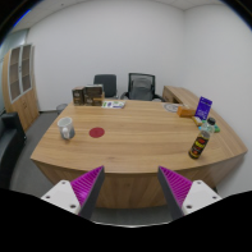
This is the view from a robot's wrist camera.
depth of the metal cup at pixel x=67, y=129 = 505 millimeters
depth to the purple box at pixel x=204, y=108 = 778 millimeters
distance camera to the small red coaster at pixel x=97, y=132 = 627 millimeters
